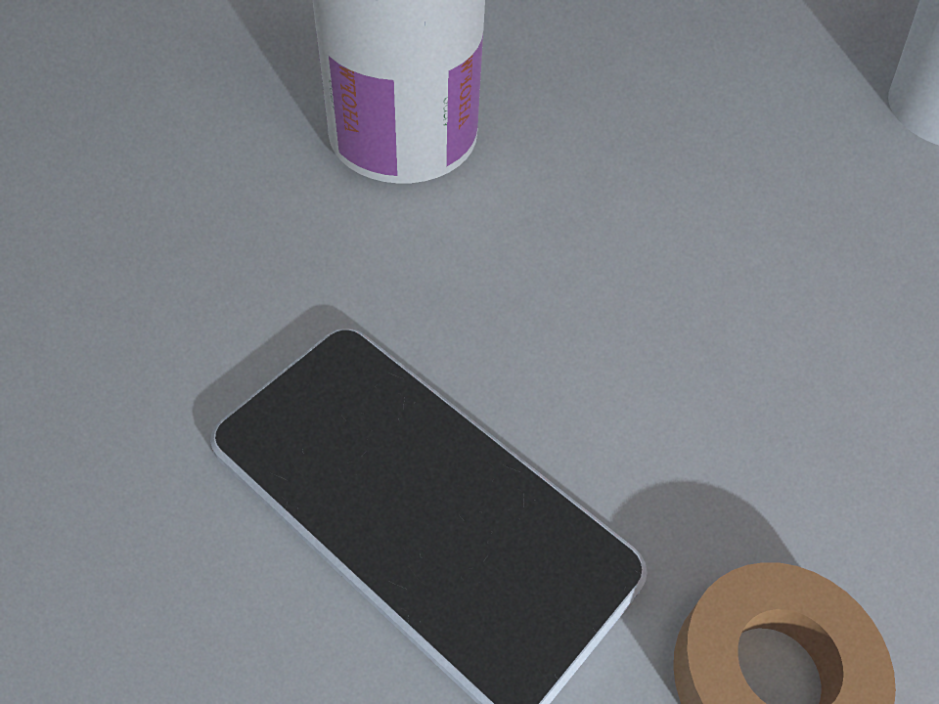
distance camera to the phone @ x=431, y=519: 30.9 centimetres
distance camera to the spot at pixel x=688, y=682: 27.6 centimetres
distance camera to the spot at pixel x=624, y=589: 29.8 centimetres
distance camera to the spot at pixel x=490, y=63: 46.2 centimetres
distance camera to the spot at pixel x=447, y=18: 34.0 centimetres
